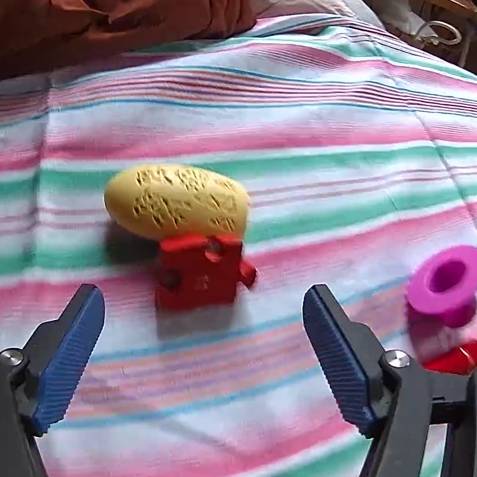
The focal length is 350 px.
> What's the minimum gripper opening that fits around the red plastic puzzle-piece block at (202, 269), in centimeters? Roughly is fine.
Best guess: 4 cm.
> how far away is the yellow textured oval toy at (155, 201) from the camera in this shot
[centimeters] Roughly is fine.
About 16 cm.
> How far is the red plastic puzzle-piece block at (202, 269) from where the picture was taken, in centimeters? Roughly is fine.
Depth: 15 cm.
